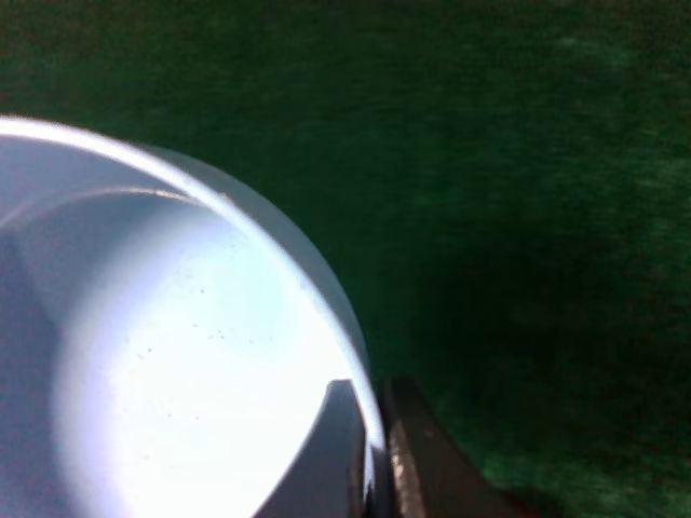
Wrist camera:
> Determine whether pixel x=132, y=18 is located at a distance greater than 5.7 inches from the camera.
yes
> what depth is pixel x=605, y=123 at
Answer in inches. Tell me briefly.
Its depth is about 11.5 inches.
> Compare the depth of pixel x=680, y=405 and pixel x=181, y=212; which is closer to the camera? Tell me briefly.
It looks like pixel x=181, y=212 is nearer.
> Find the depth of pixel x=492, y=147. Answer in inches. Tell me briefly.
I'd estimate 11.9 inches.
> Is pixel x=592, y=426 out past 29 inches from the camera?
no
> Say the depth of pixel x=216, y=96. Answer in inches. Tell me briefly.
It's 12.8 inches away.
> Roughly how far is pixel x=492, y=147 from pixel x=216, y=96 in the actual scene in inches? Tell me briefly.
approx 5.4 inches
